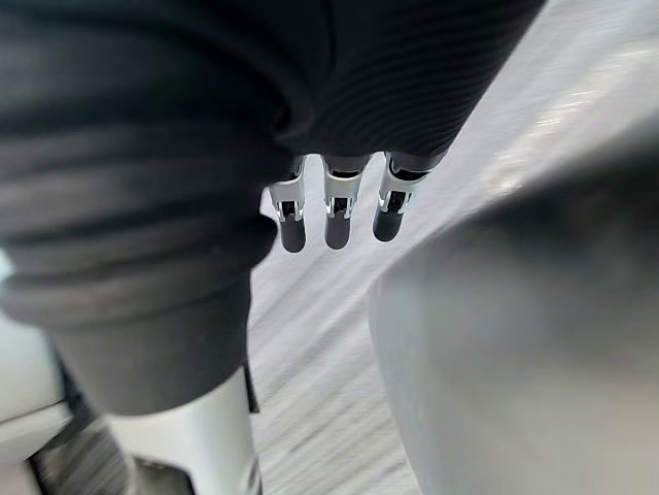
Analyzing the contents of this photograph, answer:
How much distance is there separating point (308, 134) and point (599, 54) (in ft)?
2.028

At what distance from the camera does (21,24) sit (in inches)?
1.31

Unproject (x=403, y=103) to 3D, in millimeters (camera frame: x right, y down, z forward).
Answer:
(17, -33, 65)

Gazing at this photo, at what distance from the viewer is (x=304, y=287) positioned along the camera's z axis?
0.685 m

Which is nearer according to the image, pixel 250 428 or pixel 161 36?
pixel 161 36

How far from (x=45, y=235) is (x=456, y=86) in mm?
77

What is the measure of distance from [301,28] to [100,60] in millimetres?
26

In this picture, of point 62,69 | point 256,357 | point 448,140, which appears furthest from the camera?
point 256,357

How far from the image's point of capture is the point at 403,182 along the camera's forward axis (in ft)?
0.444

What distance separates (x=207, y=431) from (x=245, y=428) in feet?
0.035

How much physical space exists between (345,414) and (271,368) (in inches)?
7.91

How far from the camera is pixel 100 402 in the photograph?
6.1cm

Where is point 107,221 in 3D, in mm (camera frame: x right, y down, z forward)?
(-30, -6, 44)

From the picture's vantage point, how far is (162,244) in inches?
1.91

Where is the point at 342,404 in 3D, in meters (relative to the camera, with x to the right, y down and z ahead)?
(0.045, 0.303, 0.650)

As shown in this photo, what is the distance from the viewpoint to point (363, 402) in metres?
0.626

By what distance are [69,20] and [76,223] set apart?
0.080 ft

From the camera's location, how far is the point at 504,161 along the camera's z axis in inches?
19.67

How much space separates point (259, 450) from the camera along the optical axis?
2.482 feet

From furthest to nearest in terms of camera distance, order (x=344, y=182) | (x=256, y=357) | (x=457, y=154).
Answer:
(x=256, y=357) → (x=457, y=154) → (x=344, y=182)

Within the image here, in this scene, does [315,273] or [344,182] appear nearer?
[344,182]

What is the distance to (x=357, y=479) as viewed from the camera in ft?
2.090

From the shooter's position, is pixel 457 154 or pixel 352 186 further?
pixel 457 154
